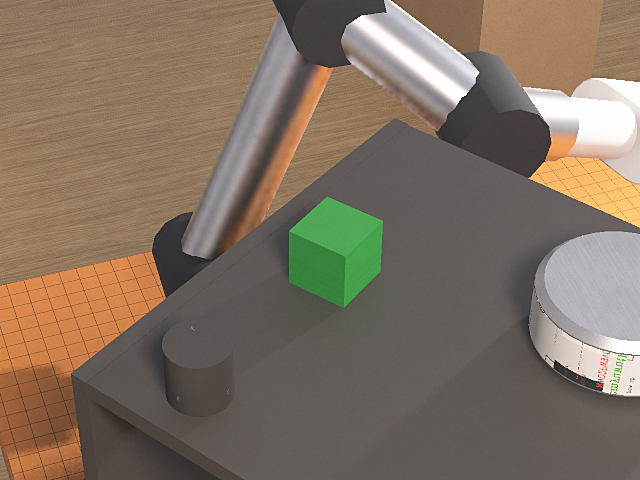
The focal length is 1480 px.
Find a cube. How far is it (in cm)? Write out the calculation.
Pixel: (335, 251)
Opposite edges: (315, 294), (353, 208)
Apparent span = √((353 − 315)² + (294 − 208)²) = 94 px
True span ≈ 4.7 cm
Distance = focal length × true span ÷ apparent span = 1480 × 4.7 ÷ 94 = 74.0 cm
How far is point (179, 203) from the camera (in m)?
2.799
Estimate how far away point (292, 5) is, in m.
1.005
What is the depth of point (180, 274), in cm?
113.0
